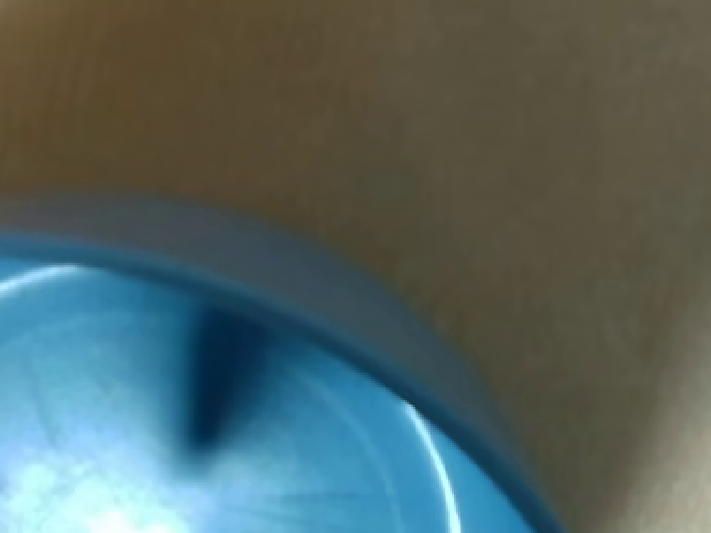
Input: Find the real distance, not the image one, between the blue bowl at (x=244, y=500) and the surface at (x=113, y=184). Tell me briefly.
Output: Straight line: 1.6 inches.
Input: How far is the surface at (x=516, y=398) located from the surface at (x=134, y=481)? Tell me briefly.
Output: Somewhere around 1.8 inches.
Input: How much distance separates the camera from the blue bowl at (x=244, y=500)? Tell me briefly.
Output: The depth is 5.4 inches.
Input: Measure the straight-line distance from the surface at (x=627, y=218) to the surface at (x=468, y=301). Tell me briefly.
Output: Around 0.8 inches.
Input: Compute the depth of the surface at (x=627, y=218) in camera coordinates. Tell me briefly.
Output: I'd estimate 5.0 inches.
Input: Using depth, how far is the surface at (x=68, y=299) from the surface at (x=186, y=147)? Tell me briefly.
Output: About 0.9 inches apart.
